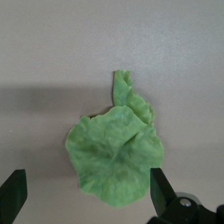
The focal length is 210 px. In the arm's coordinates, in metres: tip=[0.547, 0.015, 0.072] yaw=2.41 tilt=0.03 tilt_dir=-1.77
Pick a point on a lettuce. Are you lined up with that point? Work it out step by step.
Lettuce: pixel (115, 153)
Spot straight below the gripper: (93, 145)
Gap right in the picture ≈ 0.024 m
Gap up in the picture ≈ -0.009 m
Picture right, in the arm's axes = (cos(yaw), sin(yaw)) = (cos(2.41), sin(2.41)) = (-0.744, 0.668)
Picture up, in the arm's axes = (-sin(yaw), cos(yaw)) = (-0.668, -0.744)
Move = gap right * picture right + gap up * picture up = 0.024 * (-0.744, 0.668) + (-0.009) * (-0.668, -0.744) = (-0.012, 0.023) m
New position = tip + move = (0.547, 0.015) + (-0.012, 0.023) = (0.535, 0.038) m
Length of the move = sqrt((-0.012)^2 + 0.023^2) = 0.026 m
Lined up (within 0.02 m)? 0.026 >= 0.02, so no
